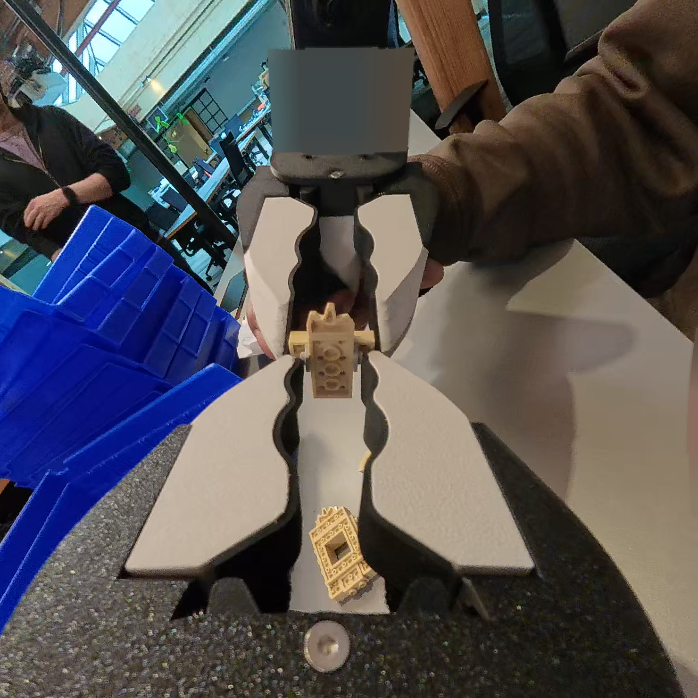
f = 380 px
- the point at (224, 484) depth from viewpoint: 7.4cm
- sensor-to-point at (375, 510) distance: 7.0cm
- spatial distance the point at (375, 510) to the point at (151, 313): 43.4cm
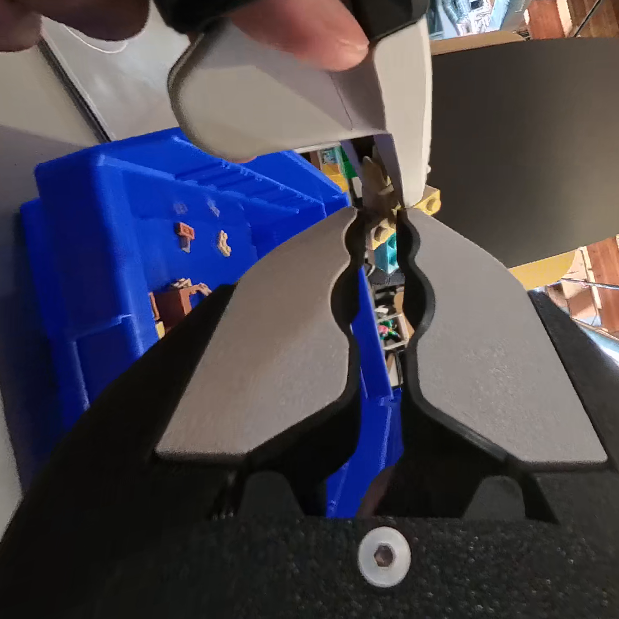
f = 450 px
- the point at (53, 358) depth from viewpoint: 20.9cm
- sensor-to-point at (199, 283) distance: 33.9cm
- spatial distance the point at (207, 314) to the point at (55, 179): 12.4cm
